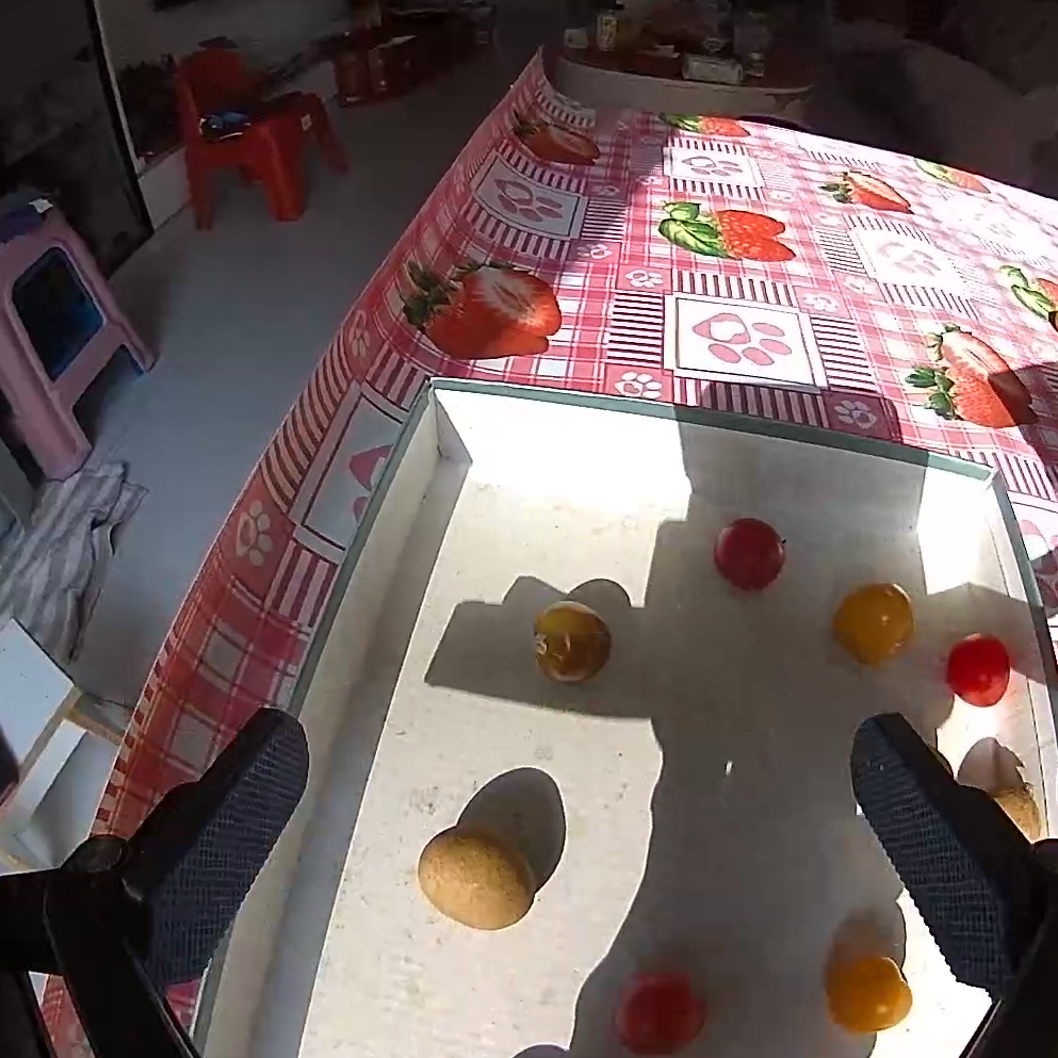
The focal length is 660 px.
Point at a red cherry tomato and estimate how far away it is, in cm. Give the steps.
Pixel: (749, 554)
Edges: (733, 587), (765, 522)
Span in the image = √((765 − 733)² + (587 − 522)²) = 72 px
Actual span ≈ 2.2 cm
Distance = focal length × actual span ÷ span in the image = 660 × 2.2 ÷ 72 = 20.2 cm
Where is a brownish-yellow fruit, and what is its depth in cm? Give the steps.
Pixel: (573, 641)
Edges: (573, 601), (573, 683)
Span in the image = 683 − 601 = 82 px
Actual span ≈ 2.2 cm
Distance = focal length × actual span ÷ span in the image = 660 × 2.2 ÷ 82 = 17.7 cm
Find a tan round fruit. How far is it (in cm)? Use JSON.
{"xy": [477, 879], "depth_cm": 12.7}
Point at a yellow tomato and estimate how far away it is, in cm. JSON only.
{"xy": [872, 623], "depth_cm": 18.1}
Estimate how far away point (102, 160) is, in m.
1.200
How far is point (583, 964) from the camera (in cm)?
13.3
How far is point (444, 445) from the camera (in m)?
0.232
